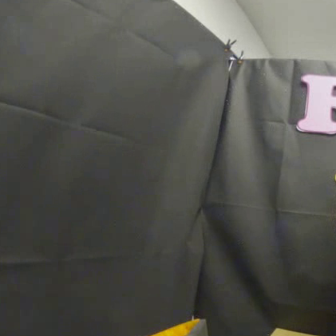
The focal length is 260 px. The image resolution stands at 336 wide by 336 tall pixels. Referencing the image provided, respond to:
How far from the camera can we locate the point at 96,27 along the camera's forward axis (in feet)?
2.285

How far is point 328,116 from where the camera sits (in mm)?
893

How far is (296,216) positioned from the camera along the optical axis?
83.1 cm

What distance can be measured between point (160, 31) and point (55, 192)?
0.746 m

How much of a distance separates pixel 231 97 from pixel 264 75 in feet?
0.717

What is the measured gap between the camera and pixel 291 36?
2390 mm

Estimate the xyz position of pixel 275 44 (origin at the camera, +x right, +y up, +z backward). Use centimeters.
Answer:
(117.6, 181.8, -267.3)

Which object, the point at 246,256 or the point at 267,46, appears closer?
the point at 246,256

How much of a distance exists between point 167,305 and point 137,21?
1210 mm

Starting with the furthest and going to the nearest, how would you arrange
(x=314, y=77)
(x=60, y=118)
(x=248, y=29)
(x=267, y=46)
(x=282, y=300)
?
1. (x=267, y=46)
2. (x=248, y=29)
3. (x=314, y=77)
4. (x=282, y=300)
5. (x=60, y=118)

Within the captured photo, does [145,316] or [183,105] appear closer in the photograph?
[145,316]

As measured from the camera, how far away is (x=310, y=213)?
2.640 feet

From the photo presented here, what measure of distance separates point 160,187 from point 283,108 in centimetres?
65.2

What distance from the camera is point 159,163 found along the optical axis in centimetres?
91.2

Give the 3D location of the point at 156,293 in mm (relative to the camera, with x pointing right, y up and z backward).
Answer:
(-77, -516, -855)

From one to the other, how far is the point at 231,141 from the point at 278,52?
2.612 m

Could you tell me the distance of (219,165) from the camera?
1.048m

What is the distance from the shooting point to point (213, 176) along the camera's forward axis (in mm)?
1047

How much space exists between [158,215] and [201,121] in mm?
460

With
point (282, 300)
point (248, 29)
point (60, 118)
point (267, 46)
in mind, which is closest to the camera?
point (60, 118)

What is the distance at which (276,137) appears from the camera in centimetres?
98.3

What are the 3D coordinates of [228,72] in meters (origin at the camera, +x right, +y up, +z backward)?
(0.275, 0.570, -1.222)
